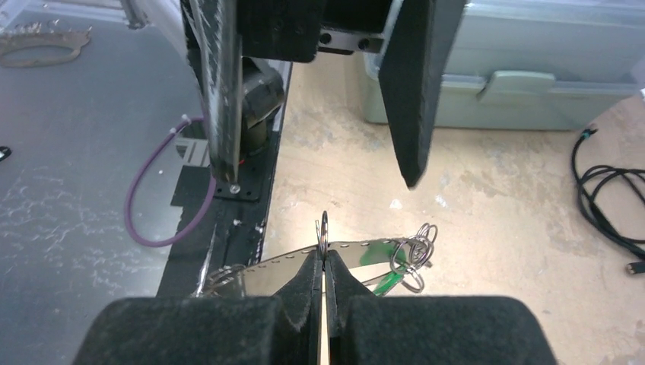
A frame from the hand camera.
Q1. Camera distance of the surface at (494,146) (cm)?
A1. 55.3

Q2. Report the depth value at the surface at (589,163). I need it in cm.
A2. 55.6

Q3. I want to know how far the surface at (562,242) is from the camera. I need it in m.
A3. 0.472

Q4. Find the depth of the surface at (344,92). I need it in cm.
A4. 58.6

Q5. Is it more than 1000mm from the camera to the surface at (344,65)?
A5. No

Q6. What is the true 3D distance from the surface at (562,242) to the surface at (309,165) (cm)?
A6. 38.3

